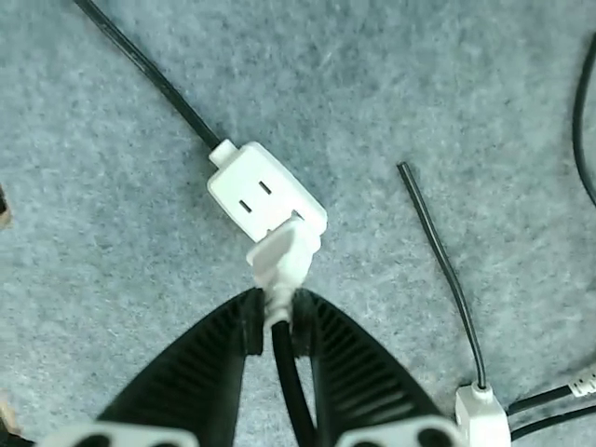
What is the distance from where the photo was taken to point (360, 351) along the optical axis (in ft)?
0.326

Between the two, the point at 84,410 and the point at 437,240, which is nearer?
the point at 437,240

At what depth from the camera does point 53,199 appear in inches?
7.28

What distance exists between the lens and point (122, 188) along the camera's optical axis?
18.7cm

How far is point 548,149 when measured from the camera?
7.50 inches

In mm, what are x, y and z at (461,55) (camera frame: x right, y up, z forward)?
(63, 70, 175)

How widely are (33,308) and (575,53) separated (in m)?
0.272

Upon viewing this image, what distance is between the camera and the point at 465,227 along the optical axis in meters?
0.202

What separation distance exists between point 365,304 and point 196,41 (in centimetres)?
14.3

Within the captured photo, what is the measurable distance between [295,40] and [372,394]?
5.44 inches

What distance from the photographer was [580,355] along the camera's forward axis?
23.2 cm

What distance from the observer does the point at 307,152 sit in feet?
0.610

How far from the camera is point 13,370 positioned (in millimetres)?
219

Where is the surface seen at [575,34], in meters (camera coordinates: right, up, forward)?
(0.111, 0.079, 0.174)

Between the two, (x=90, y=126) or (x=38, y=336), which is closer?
(x=90, y=126)

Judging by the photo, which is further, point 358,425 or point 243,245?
point 243,245

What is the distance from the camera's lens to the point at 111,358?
0.219m

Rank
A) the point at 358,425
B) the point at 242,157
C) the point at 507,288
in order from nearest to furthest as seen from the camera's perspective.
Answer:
the point at 358,425 < the point at 242,157 < the point at 507,288

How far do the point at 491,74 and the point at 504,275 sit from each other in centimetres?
9.7

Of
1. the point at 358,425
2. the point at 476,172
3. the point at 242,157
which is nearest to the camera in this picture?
the point at 358,425

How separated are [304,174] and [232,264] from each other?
56mm

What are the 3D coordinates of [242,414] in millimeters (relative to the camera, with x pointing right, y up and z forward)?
(-37, -106, 235)

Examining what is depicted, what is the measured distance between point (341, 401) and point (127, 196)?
0.143 metres
